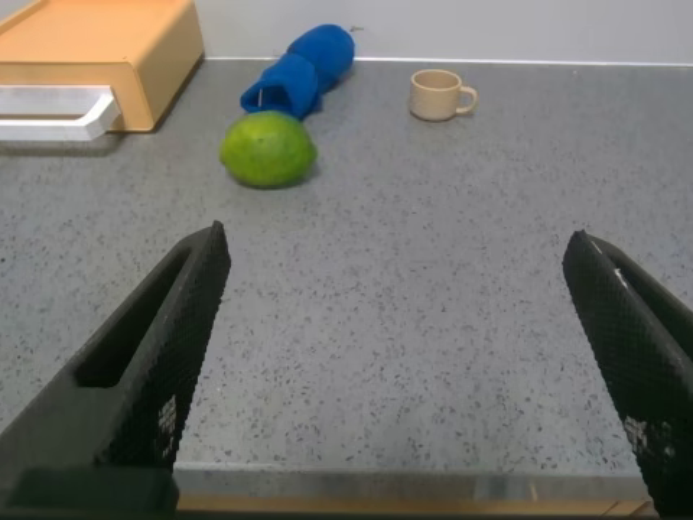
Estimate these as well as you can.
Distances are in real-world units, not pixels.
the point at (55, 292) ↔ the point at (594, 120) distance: 55.1 cm
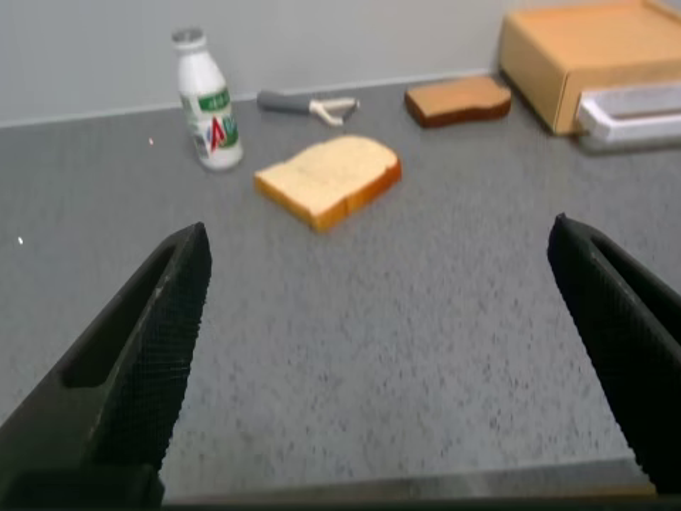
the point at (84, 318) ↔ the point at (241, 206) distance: 17.8 cm
